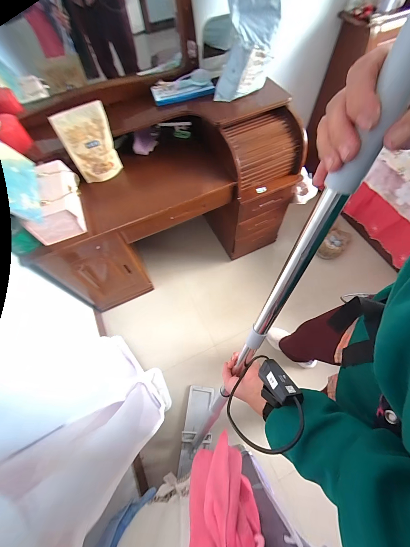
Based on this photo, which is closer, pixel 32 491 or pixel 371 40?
pixel 32 491

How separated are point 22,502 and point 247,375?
37.4 centimetres

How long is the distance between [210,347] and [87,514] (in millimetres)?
834

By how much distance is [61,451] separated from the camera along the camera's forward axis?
43.2cm

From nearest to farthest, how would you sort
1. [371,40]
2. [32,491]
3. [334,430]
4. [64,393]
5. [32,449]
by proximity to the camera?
[334,430] < [32,491] < [32,449] < [64,393] < [371,40]

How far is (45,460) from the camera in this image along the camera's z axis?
15.31 inches

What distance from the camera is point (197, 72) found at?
0.964m

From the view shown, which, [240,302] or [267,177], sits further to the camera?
[240,302]

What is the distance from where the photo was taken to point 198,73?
37.81 inches

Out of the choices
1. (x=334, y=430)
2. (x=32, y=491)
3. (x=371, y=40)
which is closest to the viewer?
(x=334, y=430)

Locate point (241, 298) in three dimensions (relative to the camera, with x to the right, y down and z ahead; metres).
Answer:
(0.214, 0.147, 1.329)

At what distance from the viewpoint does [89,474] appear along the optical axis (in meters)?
0.450

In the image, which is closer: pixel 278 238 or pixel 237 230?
pixel 237 230

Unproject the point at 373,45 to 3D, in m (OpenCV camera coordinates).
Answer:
(0.738, -0.995, 1.001)

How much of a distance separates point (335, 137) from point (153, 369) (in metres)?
1.162

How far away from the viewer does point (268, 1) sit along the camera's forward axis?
0.747m

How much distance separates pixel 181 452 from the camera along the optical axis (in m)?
0.977

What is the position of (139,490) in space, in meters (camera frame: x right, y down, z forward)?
(-0.242, 0.798, 0.842)

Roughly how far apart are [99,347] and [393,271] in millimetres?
1601

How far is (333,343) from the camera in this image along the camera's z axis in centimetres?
62.6

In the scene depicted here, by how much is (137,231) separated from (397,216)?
1265 millimetres

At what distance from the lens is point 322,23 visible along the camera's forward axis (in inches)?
43.42

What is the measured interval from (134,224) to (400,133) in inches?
31.62
